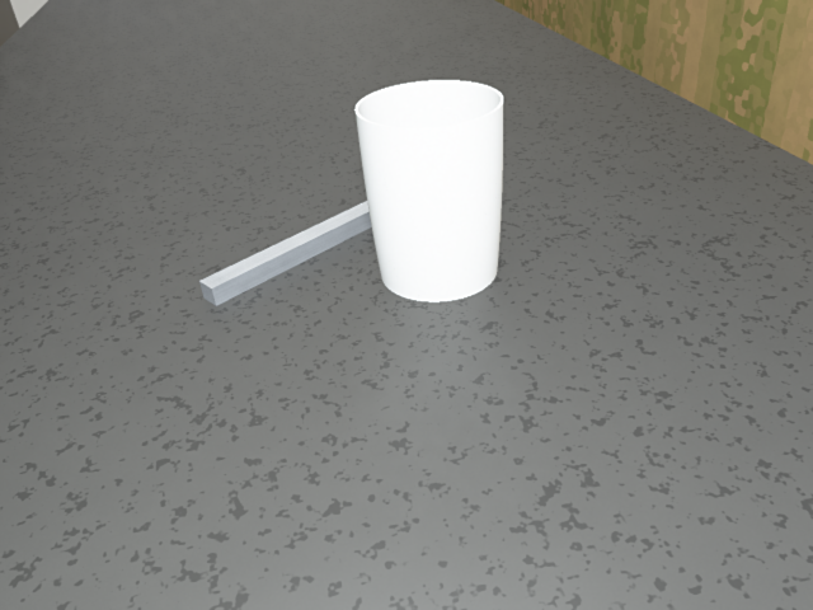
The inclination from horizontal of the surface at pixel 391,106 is 90°.
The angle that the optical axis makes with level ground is 33°.
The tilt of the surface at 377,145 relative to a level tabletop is 90°.
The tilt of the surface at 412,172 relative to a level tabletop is 89°.
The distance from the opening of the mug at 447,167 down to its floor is 0.092 m.
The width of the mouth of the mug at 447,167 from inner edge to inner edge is 0.070 m.
